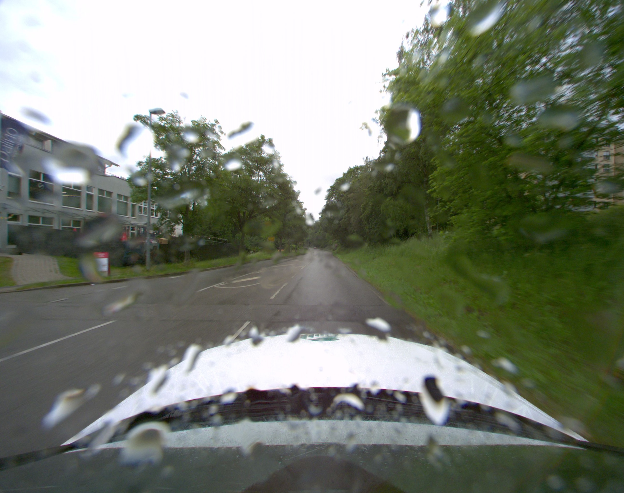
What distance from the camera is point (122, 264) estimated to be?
15754mm

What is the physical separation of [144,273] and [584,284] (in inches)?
609

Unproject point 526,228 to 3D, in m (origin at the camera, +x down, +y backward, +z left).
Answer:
(-0.45, -6.53, -5.87)

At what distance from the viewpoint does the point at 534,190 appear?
7.54 meters

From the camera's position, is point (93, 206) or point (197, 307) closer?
point (197, 307)

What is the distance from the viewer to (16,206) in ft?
57.9

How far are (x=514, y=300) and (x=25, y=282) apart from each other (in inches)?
711

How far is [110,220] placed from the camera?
26.5m

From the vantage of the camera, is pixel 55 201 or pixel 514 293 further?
pixel 55 201

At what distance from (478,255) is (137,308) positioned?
10.7m

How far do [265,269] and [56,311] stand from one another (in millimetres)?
10444

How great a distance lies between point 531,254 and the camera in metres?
6.59

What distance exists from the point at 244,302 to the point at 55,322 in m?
3.72

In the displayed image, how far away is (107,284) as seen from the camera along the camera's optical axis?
365 inches

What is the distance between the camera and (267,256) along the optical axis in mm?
31298

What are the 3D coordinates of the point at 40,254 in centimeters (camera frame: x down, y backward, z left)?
(60, -1569, 1854)

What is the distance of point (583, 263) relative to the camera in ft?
17.1

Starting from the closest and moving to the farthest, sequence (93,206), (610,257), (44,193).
(610,257)
(44,193)
(93,206)

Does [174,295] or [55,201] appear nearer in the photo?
[174,295]

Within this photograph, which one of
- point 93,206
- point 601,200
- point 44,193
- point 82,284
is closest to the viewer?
point 601,200

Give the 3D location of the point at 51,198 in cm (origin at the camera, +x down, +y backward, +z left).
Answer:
(-397, -2016, 2289)

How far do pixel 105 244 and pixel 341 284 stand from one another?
16.7 m

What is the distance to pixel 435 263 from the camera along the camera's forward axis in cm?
1087
